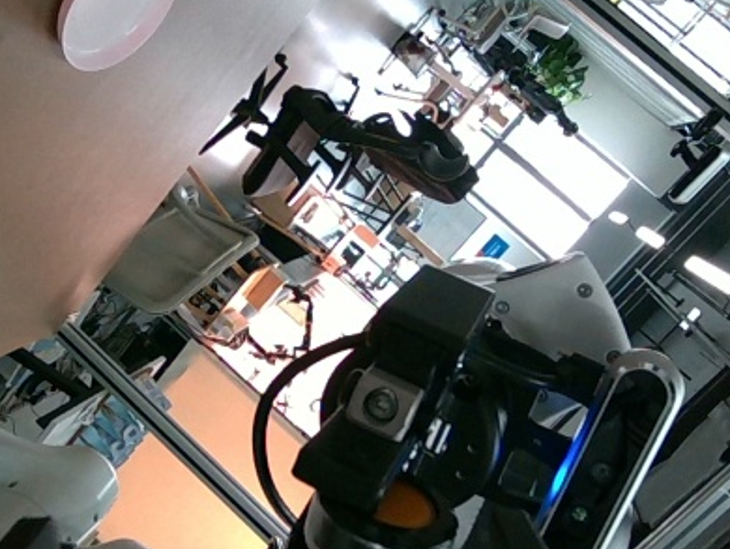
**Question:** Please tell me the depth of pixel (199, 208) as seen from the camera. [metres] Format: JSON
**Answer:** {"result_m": 2.017}

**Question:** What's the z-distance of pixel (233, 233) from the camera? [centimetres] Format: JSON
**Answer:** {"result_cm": 200.1}

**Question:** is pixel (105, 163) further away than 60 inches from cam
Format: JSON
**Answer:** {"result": false}

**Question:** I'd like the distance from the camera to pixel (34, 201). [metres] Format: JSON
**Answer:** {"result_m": 1.030}

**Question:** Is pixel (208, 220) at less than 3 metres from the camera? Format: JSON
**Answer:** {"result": true}

